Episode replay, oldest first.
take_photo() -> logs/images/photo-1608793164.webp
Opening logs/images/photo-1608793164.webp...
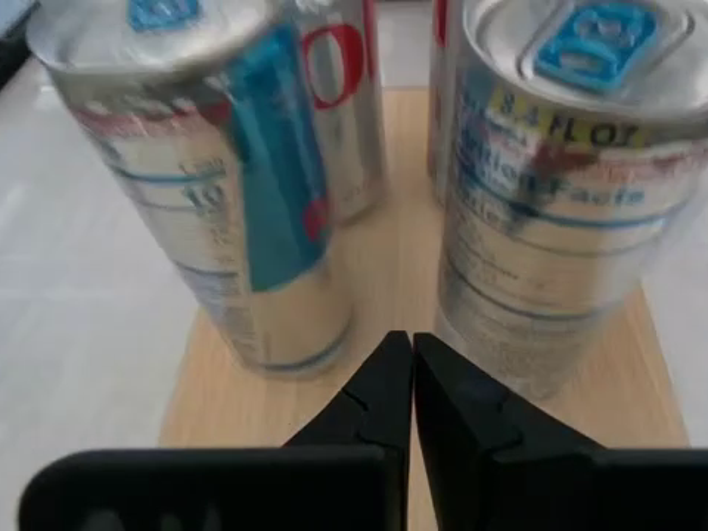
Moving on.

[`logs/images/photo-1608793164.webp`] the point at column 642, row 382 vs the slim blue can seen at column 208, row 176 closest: the slim blue can seen at column 208, row 176
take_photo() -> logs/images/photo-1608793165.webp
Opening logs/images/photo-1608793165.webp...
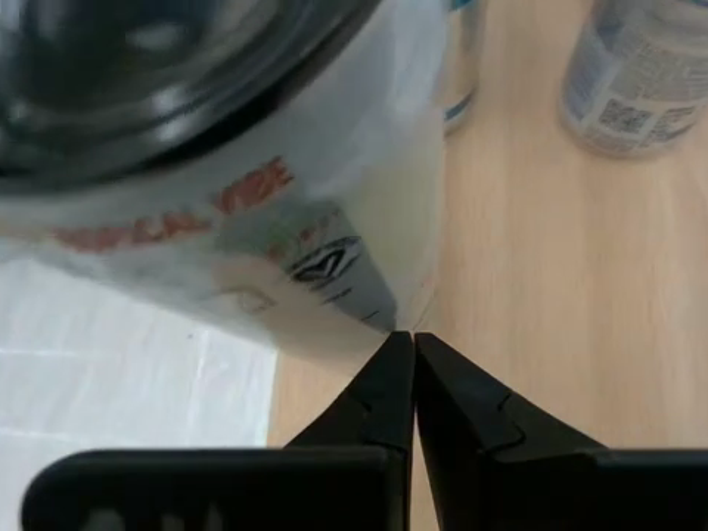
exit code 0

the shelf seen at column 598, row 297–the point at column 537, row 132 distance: 7.9 centimeters
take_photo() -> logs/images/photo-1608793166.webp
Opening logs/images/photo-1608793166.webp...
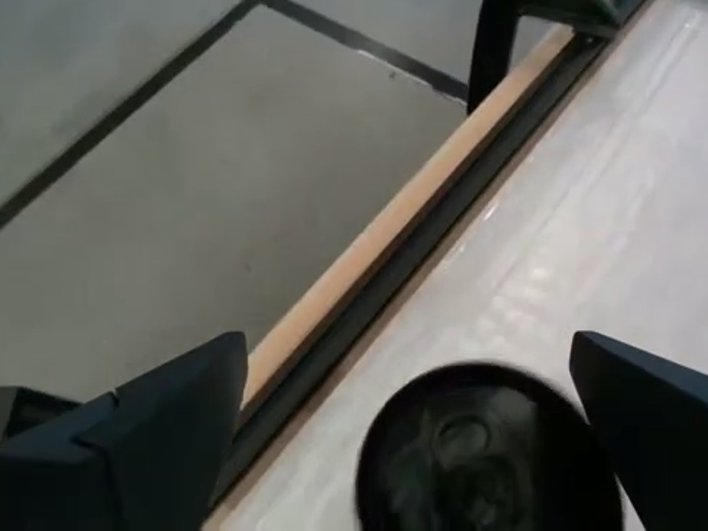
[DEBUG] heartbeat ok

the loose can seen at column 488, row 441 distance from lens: 9.4 centimeters
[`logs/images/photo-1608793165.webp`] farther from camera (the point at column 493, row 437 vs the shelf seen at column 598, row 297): the shelf seen at column 598, row 297
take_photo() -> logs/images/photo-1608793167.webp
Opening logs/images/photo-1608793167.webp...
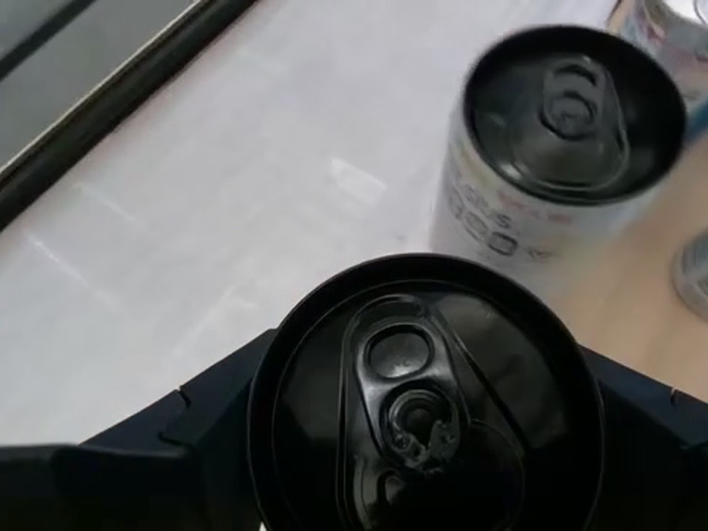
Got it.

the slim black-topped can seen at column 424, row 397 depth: 7.0 centimeters
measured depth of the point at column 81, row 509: 4.1 centimeters
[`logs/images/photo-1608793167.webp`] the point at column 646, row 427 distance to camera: 6.6 centimeters
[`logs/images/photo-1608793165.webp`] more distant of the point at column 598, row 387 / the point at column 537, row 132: the point at column 537, row 132
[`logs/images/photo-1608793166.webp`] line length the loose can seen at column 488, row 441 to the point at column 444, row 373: 1.6 centimeters
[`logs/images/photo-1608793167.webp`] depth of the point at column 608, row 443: 7.7 centimeters
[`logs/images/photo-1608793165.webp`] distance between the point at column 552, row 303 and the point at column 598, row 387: 3.6 centimeters
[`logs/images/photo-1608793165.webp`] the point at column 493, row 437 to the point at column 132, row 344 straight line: 25.2 centimeters
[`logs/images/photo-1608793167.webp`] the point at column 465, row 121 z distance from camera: 11.8 centimeters
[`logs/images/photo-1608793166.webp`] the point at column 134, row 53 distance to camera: 152.6 centimeters
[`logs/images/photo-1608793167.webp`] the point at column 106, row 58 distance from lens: 136.3 centimeters
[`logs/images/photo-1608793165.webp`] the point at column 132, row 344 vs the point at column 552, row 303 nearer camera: the point at column 552, row 303
